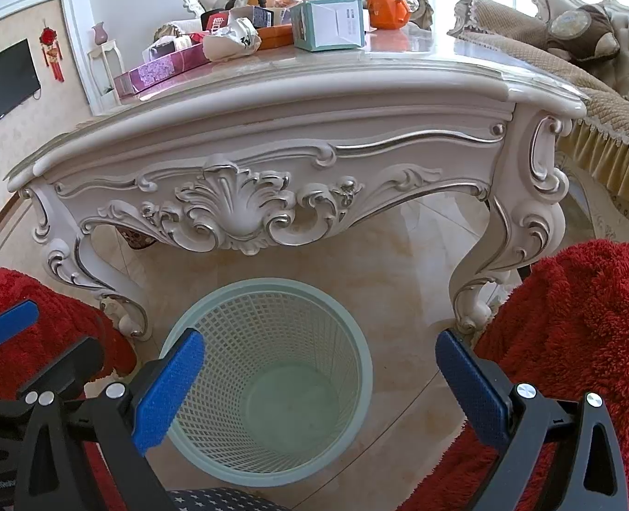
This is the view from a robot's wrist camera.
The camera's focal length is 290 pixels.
(1) Which of the point at (357,50) and the point at (192,356) is the camera farther from?
Solution: point at (357,50)
(2) Distance from camera to the point at (432,16) minus distance to the point at (371,169): what is it in mm? Just the number.
Solution: 834
(3) Tell me the distance from the camera to the point at (537,154). (Unit: mm) Just the number.
Solution: 217
(4) From the camera, how far is the point at (250,76) in mm? Just the number.
Solution: 173
